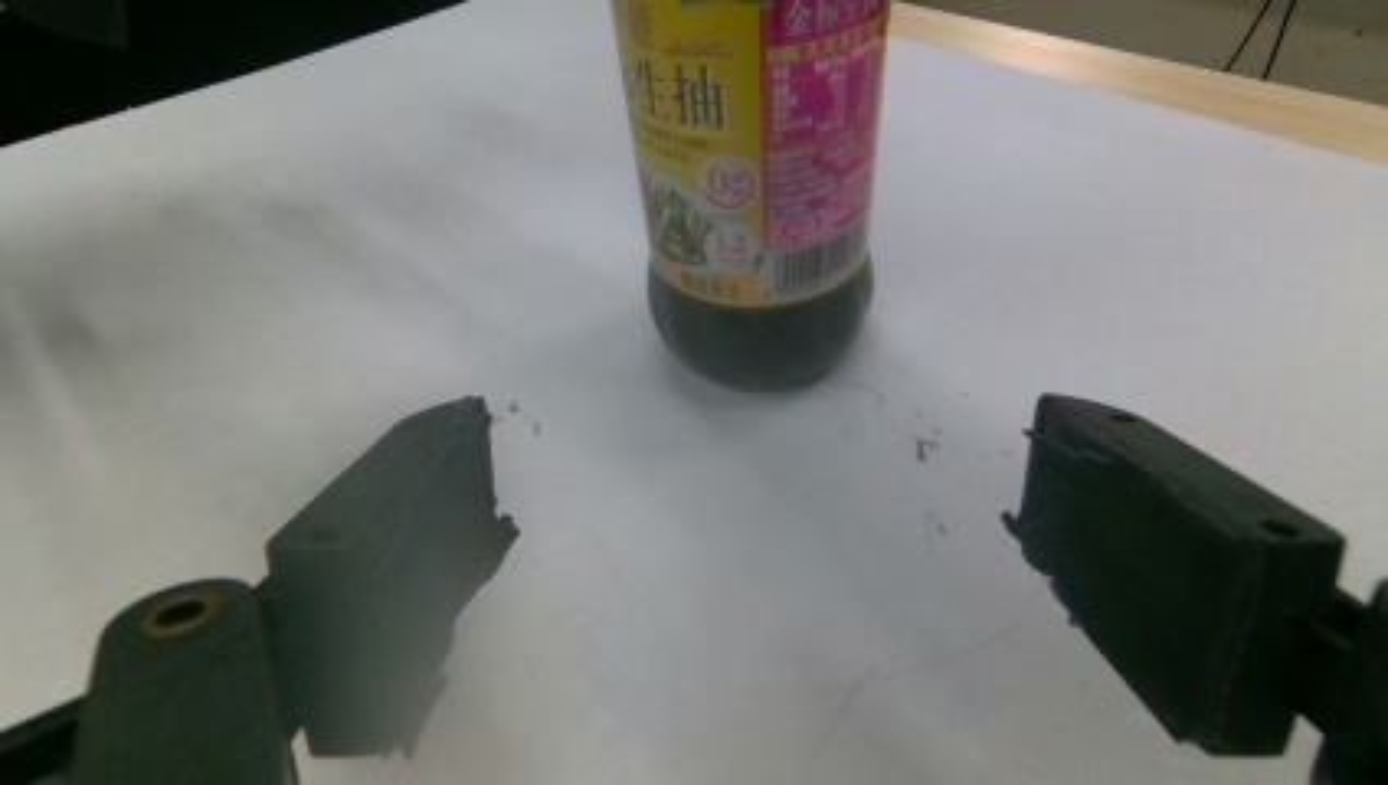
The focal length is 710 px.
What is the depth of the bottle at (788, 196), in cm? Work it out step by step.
Physical size ≈ 5.5 cm
Edge pixels: (643, 196), (872, 196)
Size in the image = 872 − 643 = 229 px
Distance = focal length × physical size / size in the image = 710 × 5.5 / 229 = 17.1 cm
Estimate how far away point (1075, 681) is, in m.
0.14
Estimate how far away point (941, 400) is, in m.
0.20
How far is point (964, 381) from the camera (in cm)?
20.7
